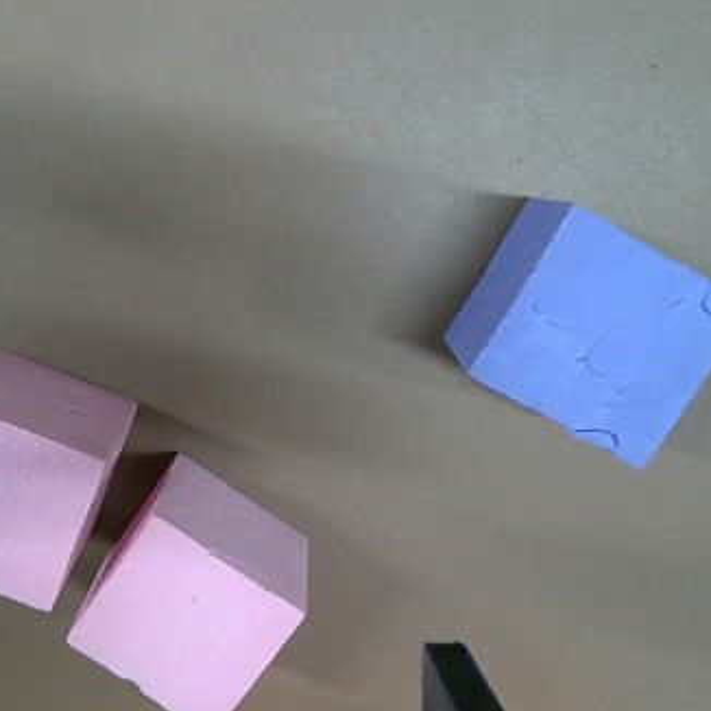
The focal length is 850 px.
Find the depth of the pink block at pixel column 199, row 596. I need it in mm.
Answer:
279
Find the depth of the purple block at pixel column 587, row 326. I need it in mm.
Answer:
247
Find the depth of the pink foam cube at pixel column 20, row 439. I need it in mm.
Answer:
270
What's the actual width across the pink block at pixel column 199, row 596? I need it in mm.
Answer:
63
